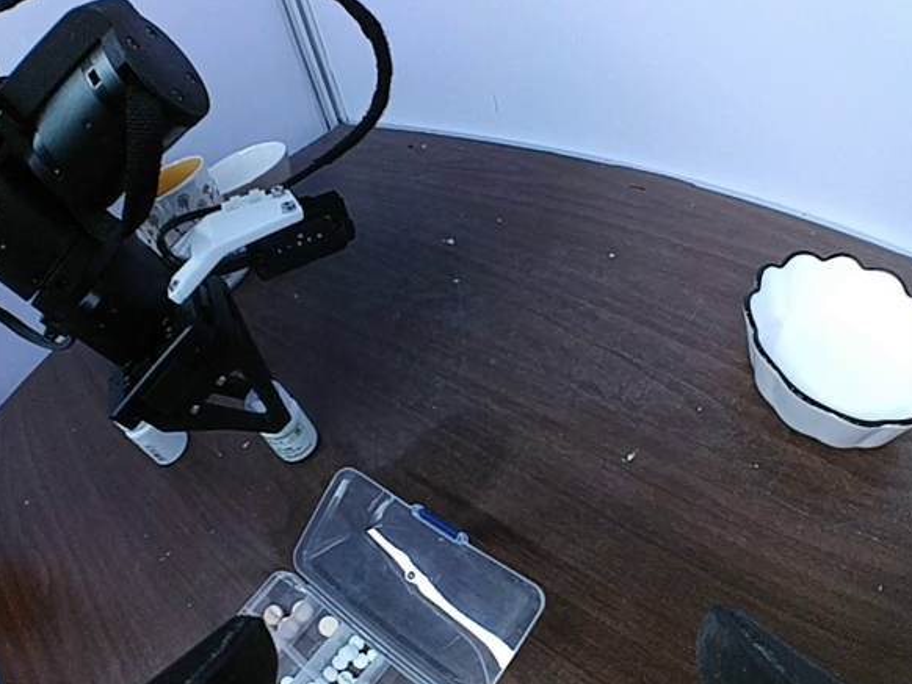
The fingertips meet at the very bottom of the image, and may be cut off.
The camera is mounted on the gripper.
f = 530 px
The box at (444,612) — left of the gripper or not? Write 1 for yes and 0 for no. 1
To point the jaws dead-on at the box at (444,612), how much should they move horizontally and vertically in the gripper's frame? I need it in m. In the tool frame, pointing the fingers straight at the box at (444,612) calls for a shift of 0.018 m to the left and 0.116 m down.
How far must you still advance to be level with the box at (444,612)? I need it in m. Along where the gripper points, the separation between its tips and the box at (444,612) is 0.107 m.
